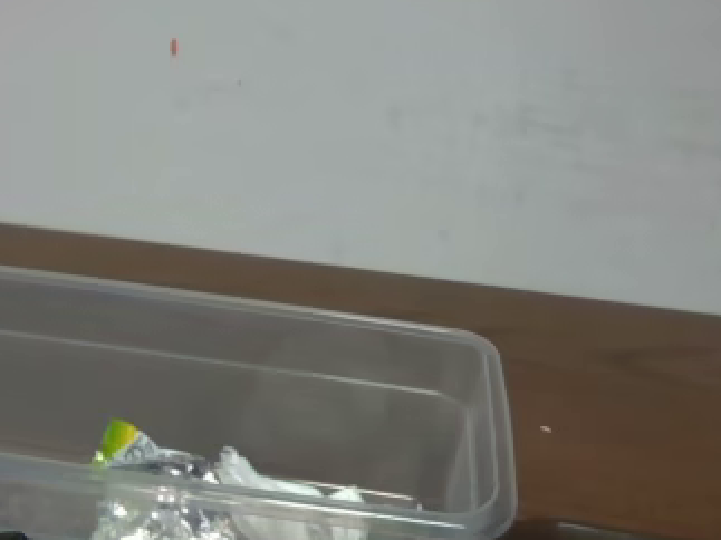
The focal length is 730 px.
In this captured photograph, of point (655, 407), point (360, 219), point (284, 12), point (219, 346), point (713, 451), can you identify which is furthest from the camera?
point (360, 219)

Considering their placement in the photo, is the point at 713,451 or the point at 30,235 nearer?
the point at 713,451

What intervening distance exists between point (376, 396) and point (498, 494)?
116mm

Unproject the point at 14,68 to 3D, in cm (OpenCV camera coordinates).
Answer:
(-27.9, -16.2, 60.3)

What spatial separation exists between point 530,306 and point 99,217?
0.38 meters

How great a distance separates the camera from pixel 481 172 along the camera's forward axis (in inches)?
23.37

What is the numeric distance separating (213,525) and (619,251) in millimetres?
470

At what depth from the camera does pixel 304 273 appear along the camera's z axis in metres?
0.61

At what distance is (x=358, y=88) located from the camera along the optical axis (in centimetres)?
58.0

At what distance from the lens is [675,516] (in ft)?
1.24

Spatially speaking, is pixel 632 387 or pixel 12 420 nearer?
pixel 12 420

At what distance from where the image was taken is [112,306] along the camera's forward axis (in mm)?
347

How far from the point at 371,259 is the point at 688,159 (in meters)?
0.27

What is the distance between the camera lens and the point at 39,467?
8.89 inches

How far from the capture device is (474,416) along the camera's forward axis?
0.30 m

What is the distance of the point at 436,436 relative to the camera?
34.2 cm

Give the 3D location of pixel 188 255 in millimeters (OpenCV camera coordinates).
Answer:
(-146, -12, 626)

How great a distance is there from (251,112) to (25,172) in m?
0.21

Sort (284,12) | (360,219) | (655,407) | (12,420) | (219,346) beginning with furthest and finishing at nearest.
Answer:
(360,219), (284,12), (655,407), (12,420), (219,346)

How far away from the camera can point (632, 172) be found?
0.58 metres

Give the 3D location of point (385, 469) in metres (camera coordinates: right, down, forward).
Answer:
(0.012, 0.100, 0.358)

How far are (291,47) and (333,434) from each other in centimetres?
33.7

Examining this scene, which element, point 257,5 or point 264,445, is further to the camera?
point 257,5
